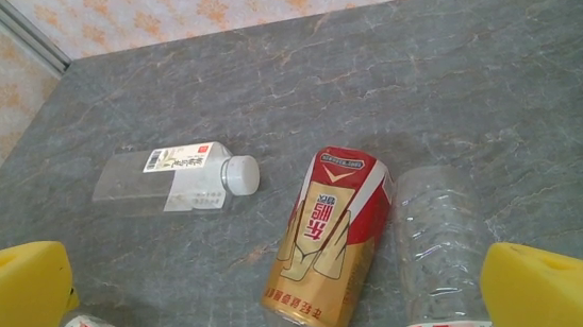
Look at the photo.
<question>Is the white label located at (185,158) more or less of a hazard to an arm working on the right side of the view than to one on the left?</question>
<answer>less</answer>
<question>Printing this photo line by line beginning at the top, would the orange-brown label located at (332,243) start printing later than the white label located at (185,158)?</question>
<answer>yes</answer>
<question>Which direction, left or right, must x grow across the image so that the white label located at (185,158) gets a smaller x than the orange-brown label located at (332,243)?</question>
<answer>right</answer>
<question>If objects in the photo were listed from top to bottom, which of the orange-brown label located at (332,243) or the white label located at (185,158) would come earlier?</question>
<answer>the white label</answer>
